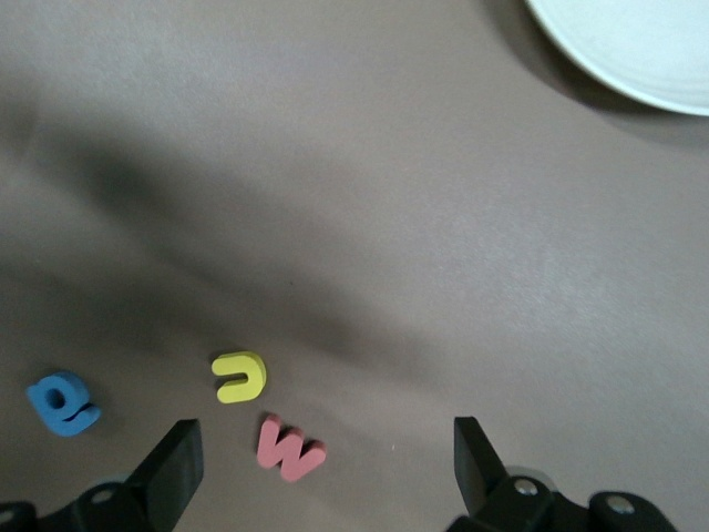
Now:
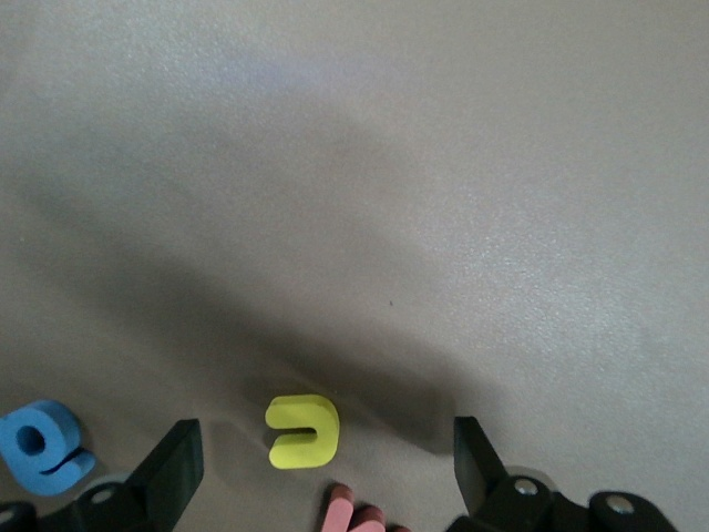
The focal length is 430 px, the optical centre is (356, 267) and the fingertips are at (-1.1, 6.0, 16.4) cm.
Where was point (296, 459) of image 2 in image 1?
[235, 395]
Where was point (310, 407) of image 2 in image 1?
[244, 359]
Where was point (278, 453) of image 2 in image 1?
[223, 393]
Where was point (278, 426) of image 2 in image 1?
[221, 373]
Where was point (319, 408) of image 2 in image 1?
[250, 360]
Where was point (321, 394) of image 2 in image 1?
[252, 350]
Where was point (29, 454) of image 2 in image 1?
[54, 408]
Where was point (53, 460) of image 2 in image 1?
[71, 411]
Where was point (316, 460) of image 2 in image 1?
[249, 395]
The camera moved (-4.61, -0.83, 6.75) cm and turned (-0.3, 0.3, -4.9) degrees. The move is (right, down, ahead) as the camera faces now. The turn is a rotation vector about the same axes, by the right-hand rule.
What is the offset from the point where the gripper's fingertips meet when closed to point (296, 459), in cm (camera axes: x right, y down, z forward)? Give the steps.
In image 1: (235, 395)
Lens distortion: small
Without the rotation = (235, 395) rotated by (0.3, -0.3, 4.9) degrees = (222, 382)
Parallax in y = 382 - 459 = -77 px
Pixels from centre = 382 - 267 = 115 px
Depth = (focal length * move down - pixels from centre * move ahead) / parallax = (430 * (-0.83) - 115 * 6.75) / (-77) = (-356.9 - 776.25) / (-77) = -1133.15 / (-77) = 14.7 cm
Right of the camera = (x - centre x) * depth / focal length = (296 - 356) * 14.7 / 430 = -2.1 cm
Down from the camera = (y - centre y) * depth / focal length = (459 - 267) * 14.7 / 430 = 6.6 cm
From the fingertips = (right, down, depth) - fingertips = (-2.1, 6.6, 14.7) - (-1.1, 6.0, 16.4) = (-1.0, 0.6, -1.7) cm
Would closing now pinch that exact spot? yes
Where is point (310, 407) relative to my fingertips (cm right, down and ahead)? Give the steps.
In image 1: (244, 359)
Lens distortion: small
Without the rotation = (244, 359) rotated by (0.3, -0.3, 4.9) degrees = (234, 347)
Parallax in x = 234 - 310 = -76 px
Pixels from centre = 234 - 356 = -122 px
Depth = (focal length * move right - pixels from centre * move ahead) / parallax = (430 * (-4.61) - (-122) * 6.75) / (-76) = (-1982.3 - (-823.5)) / (-76) = -1158.8 / (-76) = 15.2 cm
Right of the camera = (x - centre x) * depth / focal length = (310 - 356) * 15.2 / 430 = -1.6 cm
Down from the camera = (y - centre y) * depth / focal length = (407 - 267) * 15.2 / 430 = 4.9 cm
From the fingertips = (right, down, depth) - fingertips = (-1.6, 4.9, 15.2) - (-1.1, 6.0, 16.4) = (-0.5, -1.1, -1.2) cm
Would closing now pinch that exact spot? maybe
